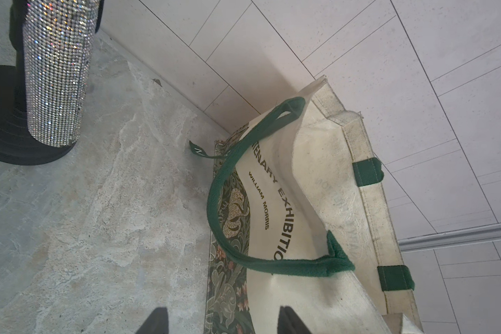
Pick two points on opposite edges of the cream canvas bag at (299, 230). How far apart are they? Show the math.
Actual span: about 28.6 cm
Edges: (210, 251), (387, 210)
Apparent span = sqrt((387 - 210)^2 + (251 - 210)^2) = 182 px
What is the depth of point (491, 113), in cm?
41.9
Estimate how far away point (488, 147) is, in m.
0.469
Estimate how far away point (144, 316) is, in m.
0.283
